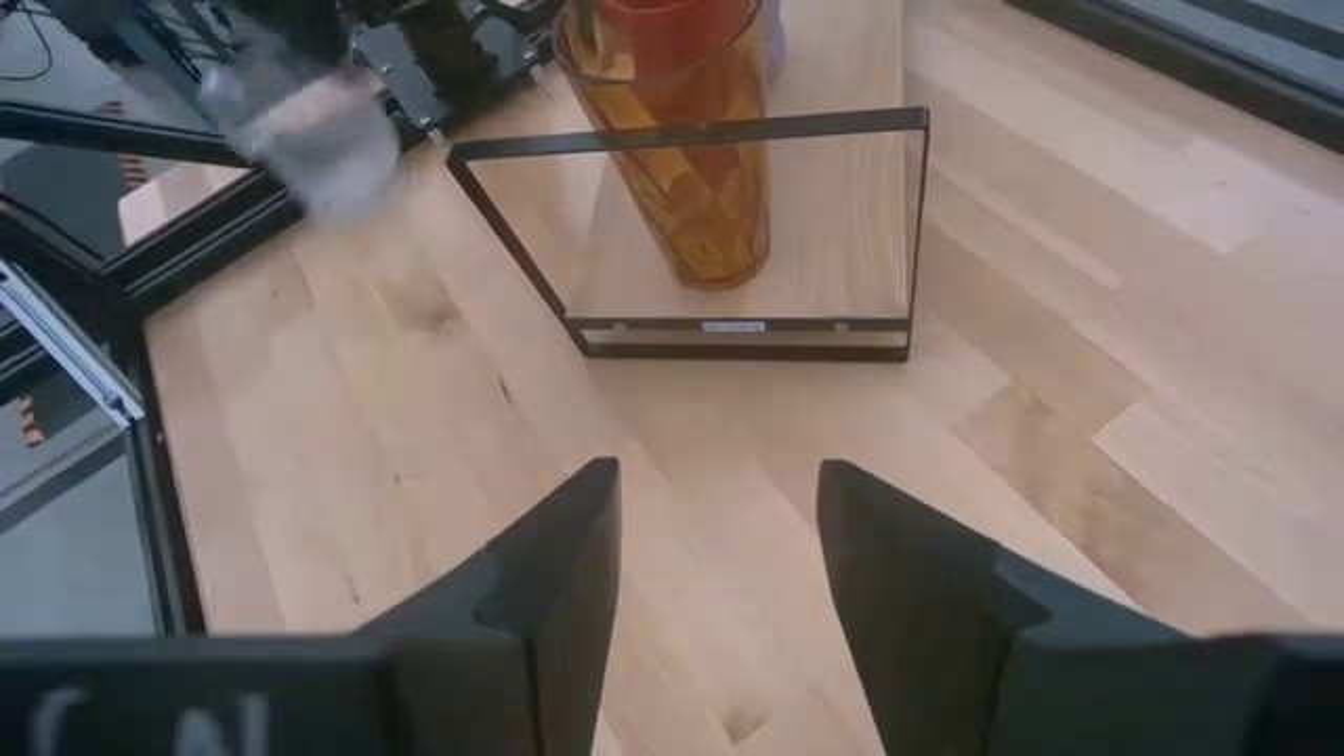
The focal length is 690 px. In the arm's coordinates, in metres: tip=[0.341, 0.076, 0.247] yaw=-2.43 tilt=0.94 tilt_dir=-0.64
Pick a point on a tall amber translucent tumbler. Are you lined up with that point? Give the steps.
Tall amber translucent tumbler: pixel (660, 55)
Where the gripper would land if lowered vertically: (848, 691)
Error right in the image ≈ -0.046 m
Error up in the image ≈ 0.276 m
Image right, in the arm's axes = (cos(yaw), sin(yaw)) = (cos(-2.43), sin(-2.43)) = (-0.757, -0.653)
Image up, in the arm's axes = (-sin(yaw), cos(yaw)) = (0.653, -0.757)
Move = error right × image right + error up × image up = -0.046 × (-0.757, -0.653) + 0.276 × (0.653, -0.757) = (0.215, -0.179) m
New position = tip + move = (0.341, 0.076) + (0.215, -0.179) = (0.556, -0.103) m
Length of the move = √(0.215² + (-0.179)²) = 0.280 m
Lined up (within 0.02 m)? 0.280 ≥ 0.02, so no
